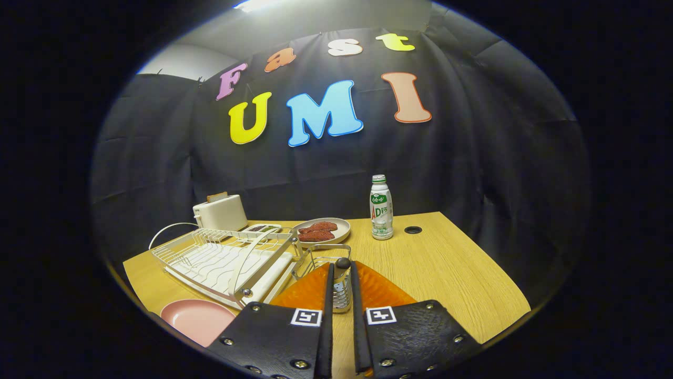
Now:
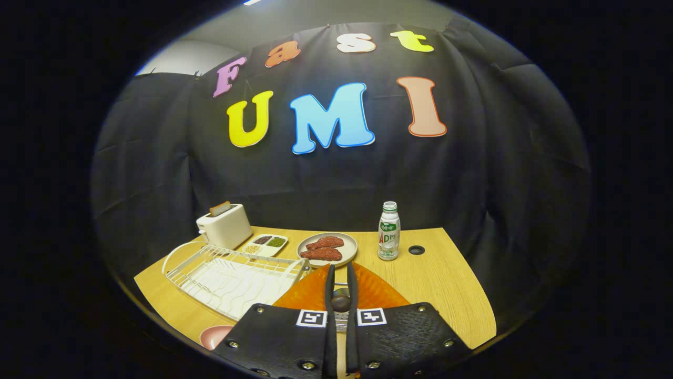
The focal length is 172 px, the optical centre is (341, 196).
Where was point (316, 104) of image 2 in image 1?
[310, 101]
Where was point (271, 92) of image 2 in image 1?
[269, 93]
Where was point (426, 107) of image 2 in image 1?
[410, 96]
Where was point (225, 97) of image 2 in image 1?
[227, 99]
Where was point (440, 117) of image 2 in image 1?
[423, 105]
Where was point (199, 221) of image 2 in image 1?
[195, 207]
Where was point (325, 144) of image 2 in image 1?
[318, 135]
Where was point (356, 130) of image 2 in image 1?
[346, 120]
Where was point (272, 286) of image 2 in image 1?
[262, 263]
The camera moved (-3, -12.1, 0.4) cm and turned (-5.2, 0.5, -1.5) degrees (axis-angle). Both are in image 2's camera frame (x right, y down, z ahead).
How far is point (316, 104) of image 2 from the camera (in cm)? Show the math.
Match in image 1: (310, 101)
Lens distortion: too large to triangulate
Depth by eye ≈ 59.4 cm
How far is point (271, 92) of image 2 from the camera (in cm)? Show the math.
Match in image 1: (269, 93)
Lens distortion: too large to triangulate
Depth by eye ≈ 62.1 cm
